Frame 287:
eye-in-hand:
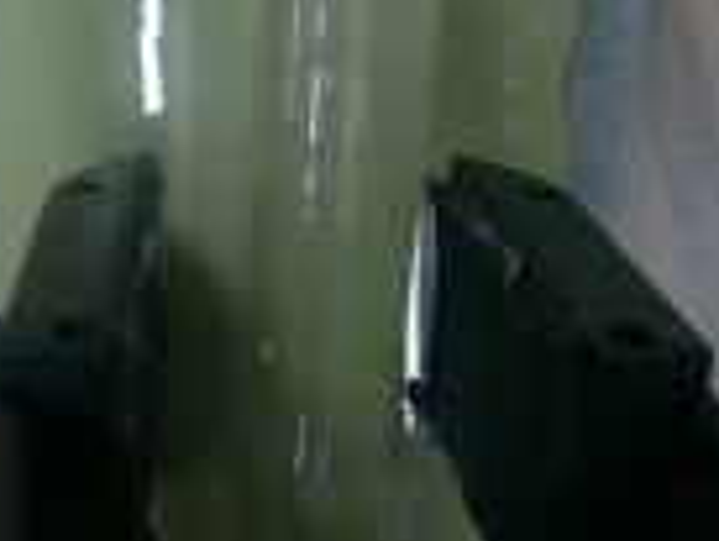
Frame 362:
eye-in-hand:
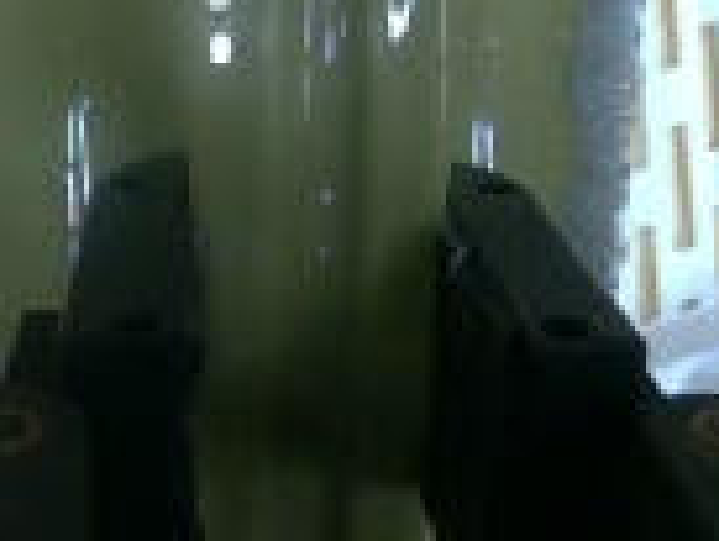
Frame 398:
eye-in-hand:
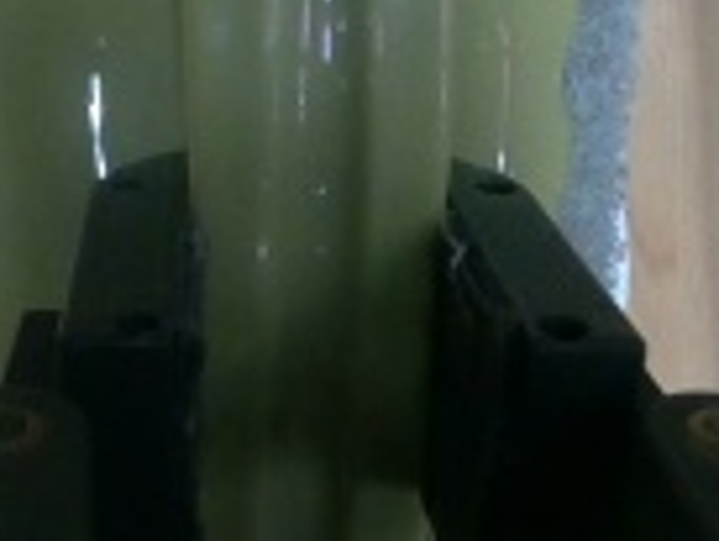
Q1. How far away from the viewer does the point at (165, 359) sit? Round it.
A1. approximately 0.08 metres

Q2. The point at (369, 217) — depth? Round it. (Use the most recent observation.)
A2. approximately 0.09 metres

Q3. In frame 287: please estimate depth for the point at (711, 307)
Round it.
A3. approximately 0.16 metres

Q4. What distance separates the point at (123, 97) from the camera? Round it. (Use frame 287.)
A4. approximately 0.10 metres

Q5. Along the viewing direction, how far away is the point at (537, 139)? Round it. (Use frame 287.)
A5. approximately 0.12 metres

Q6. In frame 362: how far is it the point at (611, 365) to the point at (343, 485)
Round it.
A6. approximately 0.03 metres

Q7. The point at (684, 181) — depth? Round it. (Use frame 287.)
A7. approximately 0.16 metres

